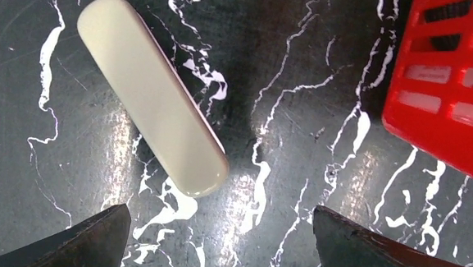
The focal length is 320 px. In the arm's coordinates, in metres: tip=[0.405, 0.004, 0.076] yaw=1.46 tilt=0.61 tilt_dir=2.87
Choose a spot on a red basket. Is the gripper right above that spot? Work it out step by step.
Red basket: pixel (434, 108)
Spot straight below the gripper: (209, 172)
Offset right in the picture ≈ 0.104 m
Offset up in the picture ≈ 0.046 m
Picture right, in the arm's axes = (cos(yaw), sin(yaw)) = (cos(1.46), sin(1.46)) = (0.111, 0.994)
Picture up, in the arm's axes = (-sin(yaw), cos(yaw)) = (-0.994, 0.111)
Move = offset right × picture right + offset up × picture up = 0.104 × (0.111, 0.994) + 0.046 × (-0.994, 0.111) = (-0.034, 0.108) m
Goal = tip + move = (0.405, 0.004) + (-0.034, 0.108) = (0.371, 0.112) m
Length of the move = √((-0.034)² + 0.108²) = 0.113 m
Lined up (within 0.02 m)? 0.113 ≥ 0.02, so no
